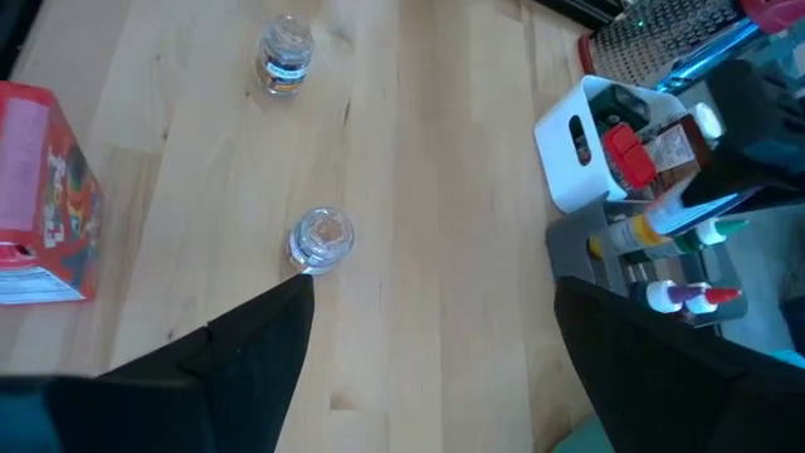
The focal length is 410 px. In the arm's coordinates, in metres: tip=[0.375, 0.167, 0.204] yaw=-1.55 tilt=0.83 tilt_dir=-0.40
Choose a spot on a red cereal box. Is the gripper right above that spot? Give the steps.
Red cereal box: at (44, 195)
Where the gripper would land: (289, 352)
Error right in the picture ≈ -0.126 m
Error up in the picture ≈ 0.049 m
Picture right, in the arm's axes = (cos(yaw), sin(yaw)) = (cos(-1.55), sin(-1.55)) = (0.021, -1.000)
Picture up, in the arm's axes = (-sin(yaw), cos(yaw)) = (1.000, 0.021)
Move = error right × picture right + error up × picture up = -0.126 × (0.021, -1.000) + 0.049 × (1.000, 0.021) = (0.046, 0.127) m
Target = tip + move = (0.375, 0.167) + (0.046, 0.127) = (0.421, 0.294) m
Distance to move = √(0.046² + 0.127²) = 0.135 m
Lined up (within 0.02 m)? 0.135 ≥ 0.02, so no
